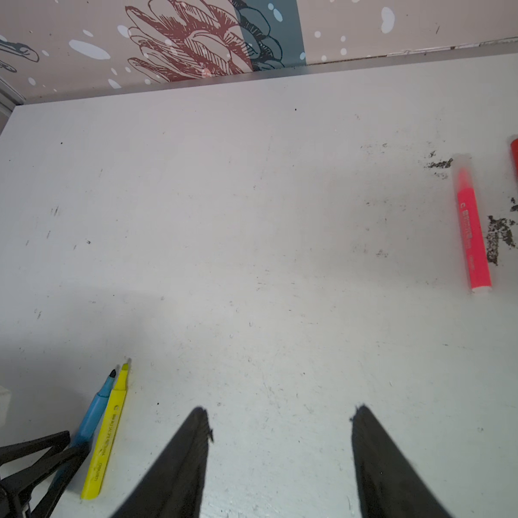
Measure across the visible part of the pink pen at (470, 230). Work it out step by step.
Actual size ≈ 14.2 cm
Edges: (458, 154), (481, 291)
Size in pixels = √((481 − 458)² + (291 − 154)²) = 139 px
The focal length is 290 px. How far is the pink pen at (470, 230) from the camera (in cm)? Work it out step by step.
Depth = focal length × actual size / size in pixels = 290 × 14.2 / 139 = 29.6 cm
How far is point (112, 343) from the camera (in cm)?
34.9
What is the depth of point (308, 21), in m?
0.392
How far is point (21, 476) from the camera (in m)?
0.248
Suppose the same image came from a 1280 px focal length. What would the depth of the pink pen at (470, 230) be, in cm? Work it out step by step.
Depth = focal length × actual size / size in pixels = 1280 × 14.2 / 139 = 130.8 cm
